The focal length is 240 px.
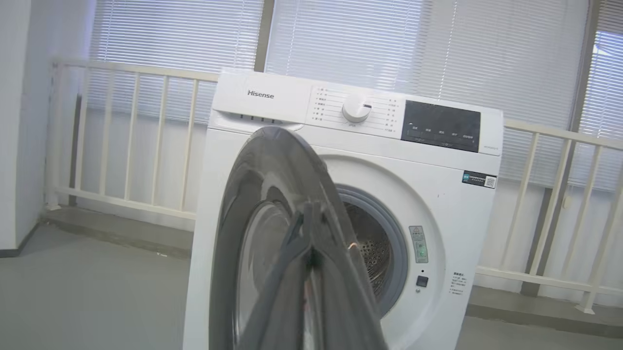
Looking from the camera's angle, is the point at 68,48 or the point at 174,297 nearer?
the point at 174,297

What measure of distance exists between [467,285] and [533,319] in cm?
123.0

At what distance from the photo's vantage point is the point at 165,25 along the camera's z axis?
49.63 inches

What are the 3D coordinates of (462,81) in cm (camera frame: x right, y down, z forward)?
(77.4, -54.5, 120.6)

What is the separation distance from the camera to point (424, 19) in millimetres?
1183

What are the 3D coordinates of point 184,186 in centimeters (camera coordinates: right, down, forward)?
(-69.7, 0.1, 127.7)

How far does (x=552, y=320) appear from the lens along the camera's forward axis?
117.6 centimetres

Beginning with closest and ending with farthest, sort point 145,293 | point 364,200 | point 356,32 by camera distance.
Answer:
point 364,200 → point 145,293 → point 356,32

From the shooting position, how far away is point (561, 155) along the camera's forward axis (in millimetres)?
1232

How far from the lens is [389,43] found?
1.209 meters

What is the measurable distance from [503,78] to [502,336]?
131.0 centimetres

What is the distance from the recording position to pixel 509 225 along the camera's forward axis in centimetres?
131.9

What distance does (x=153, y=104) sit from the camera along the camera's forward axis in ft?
4.160

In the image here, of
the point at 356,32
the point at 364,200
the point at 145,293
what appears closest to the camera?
the point at 364,200

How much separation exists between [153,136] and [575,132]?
87.23 inches

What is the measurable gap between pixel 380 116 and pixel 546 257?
1544 mm

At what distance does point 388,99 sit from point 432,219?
26.0cm

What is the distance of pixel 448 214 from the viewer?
46.8cm

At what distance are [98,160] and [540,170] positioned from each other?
8.168 feet

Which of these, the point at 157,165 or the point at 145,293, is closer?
the point at 145,293

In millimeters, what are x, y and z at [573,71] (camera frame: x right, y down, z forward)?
(1371, -610, 1167)

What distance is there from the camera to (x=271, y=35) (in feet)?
4.079

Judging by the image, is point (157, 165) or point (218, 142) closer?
point (218, 142)
